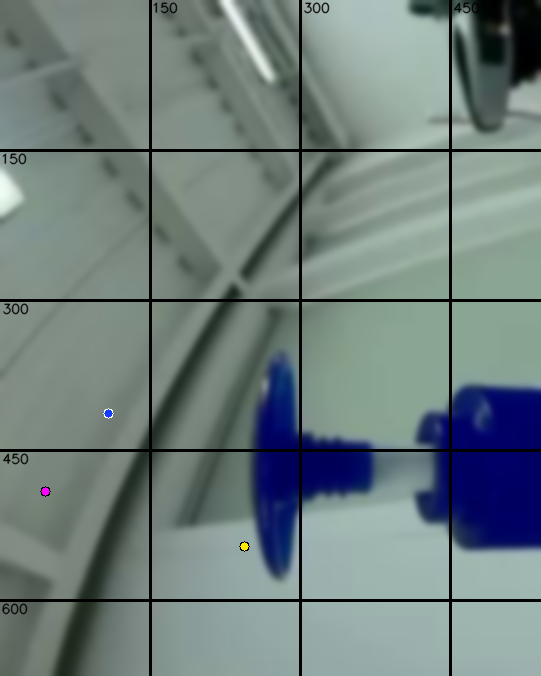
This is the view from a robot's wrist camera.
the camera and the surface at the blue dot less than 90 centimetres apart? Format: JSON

{"answer": false}

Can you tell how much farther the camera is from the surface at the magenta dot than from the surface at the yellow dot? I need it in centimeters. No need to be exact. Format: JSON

{"answer_cm": 45}

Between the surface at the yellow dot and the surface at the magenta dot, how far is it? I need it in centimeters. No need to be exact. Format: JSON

{"answer_cm": 94}

